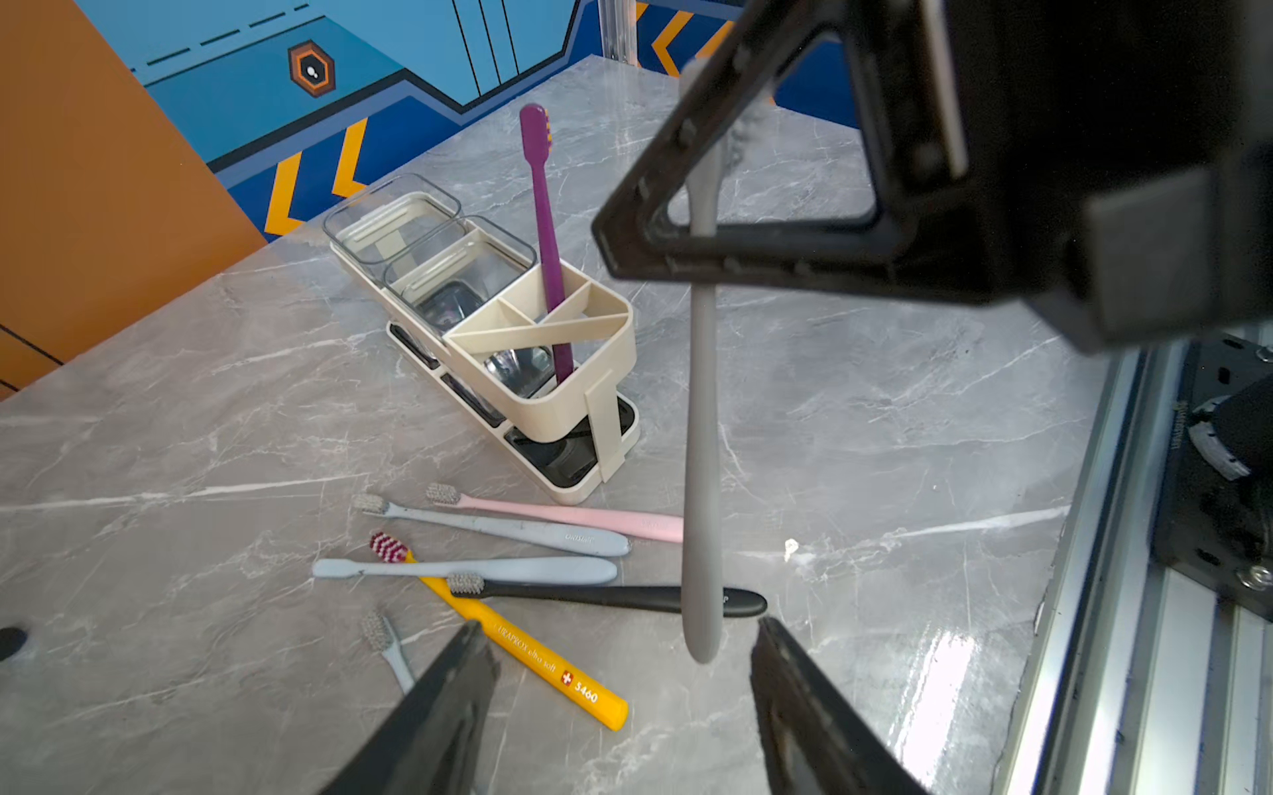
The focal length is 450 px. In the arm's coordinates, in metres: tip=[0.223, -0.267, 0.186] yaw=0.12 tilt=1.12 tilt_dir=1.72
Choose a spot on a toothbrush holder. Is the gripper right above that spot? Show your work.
Toothbrush holder: pixel (621, 352)
Spot straight below the gripper: (640, 707)
Gap right in the picture ≈ -0.004 m
Gap up in the picture ≈ 0.140 m
Picture right, in the arm's axes = (cos(yaw), sin(yaw)) = (cos(0.12), sin(0.12)) = (0.993, 0.120)
Picture up, in the arm's axes = (-sin(yaw), cos(yaw)) = (-0.120, 0.993)
Move = gap right × picture right + gap up × picture up = -0.004 × (0.993, 0.120) + 0.140 × (-0.120, 0.993) = (-0.021, 0.139) m
Goal = tip + move = (0.223, -0.267) + (-0.021, 0.139) = (0.202, -0.128) m
Length of the move = √((-0.021)² + 0.139²) = 0.141 m
Lined up (within 0.02 m)? 0.141 ≥ 0.02, so no
